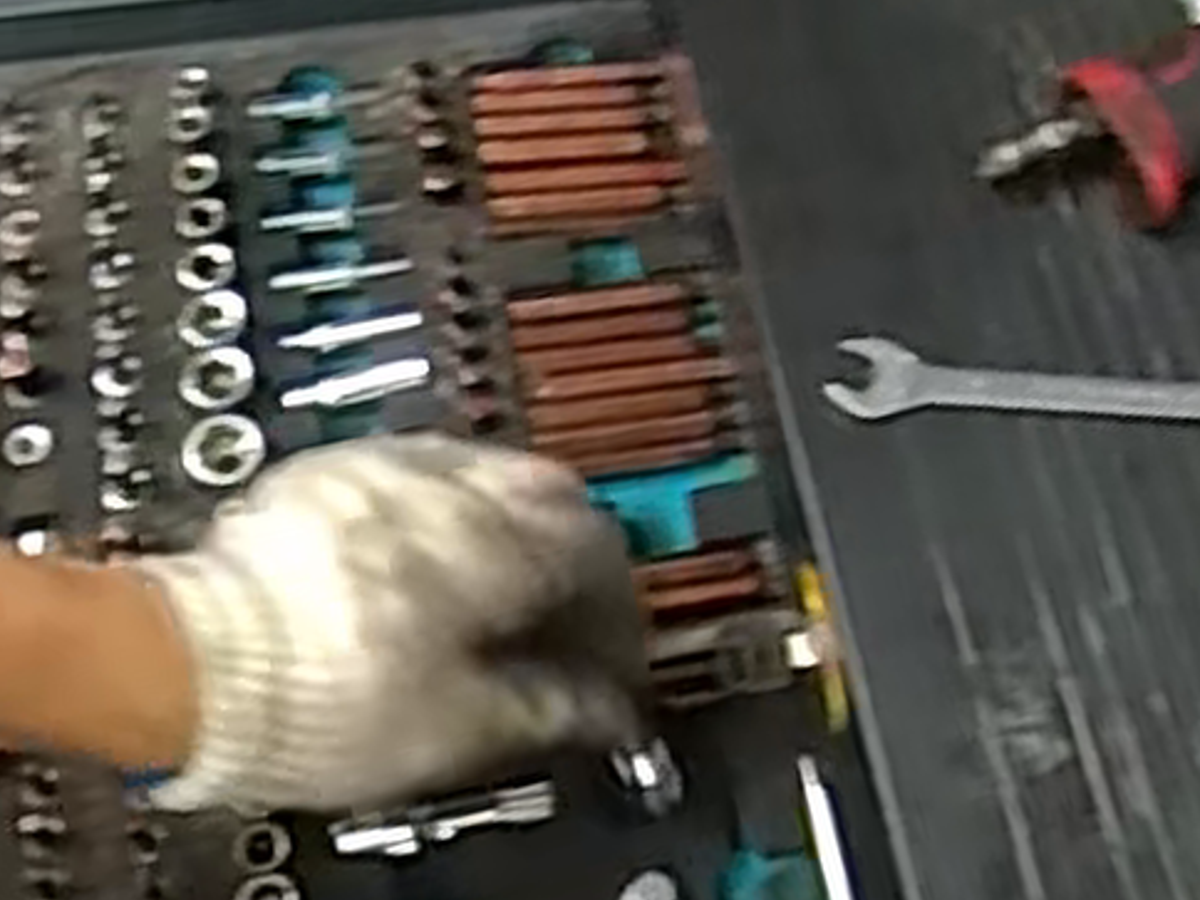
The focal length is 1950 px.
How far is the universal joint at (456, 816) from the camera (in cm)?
59.9
